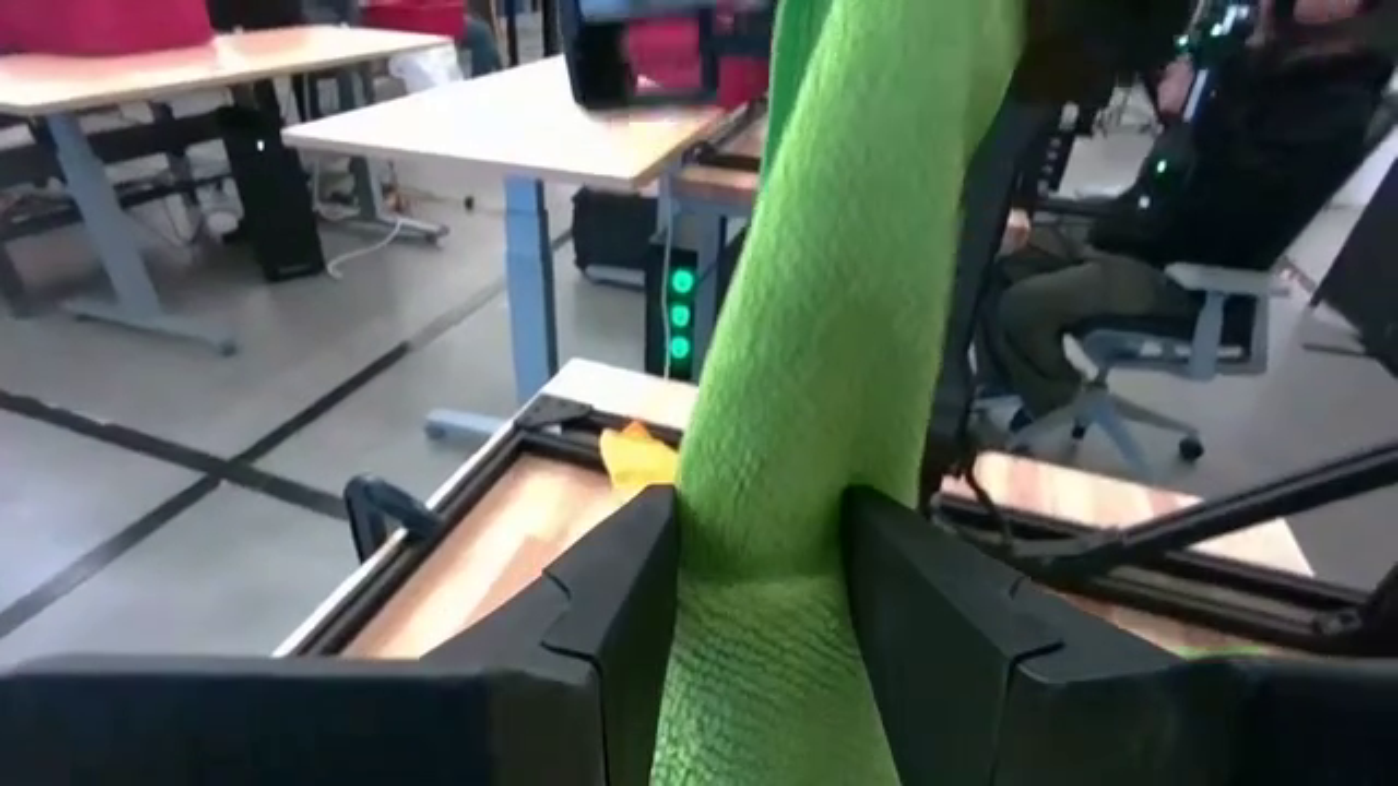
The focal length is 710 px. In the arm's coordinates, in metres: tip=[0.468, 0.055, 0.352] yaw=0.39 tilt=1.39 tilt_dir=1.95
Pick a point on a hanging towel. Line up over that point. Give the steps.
Hanging towel: at (789, 348)
Spot straight below the gripper: (769, 522)
Offset right in the picture ≈ 0.000 m
Offset up in the picture ≈ 0.000 m
Picture right, in the arm's axes = (cos(yaw), sin(yaw)) = (cos(0.39), sin(0.39)) = (0.925, 0.380)
Picture up, in the arm's axes = (-sin(yaw), cos(yaw)) = (-0.380, 0.925)
Move = offset right * picture right + offset up * picture up = 0.000 * (0.925, 0.380) + 0.000 * (-0.380, 0.925) = (0.000, 0.000) m
Goal = tip + move = (0.468, 0.055) + (0.000, 0.000) = (0.468, 0.055) m
Distance to move = sqrt(0.000^2 + 0.000^2) = 0.000 m
Lined up before the move (within 0.02 m)? 0.000 < 0.02, so yes
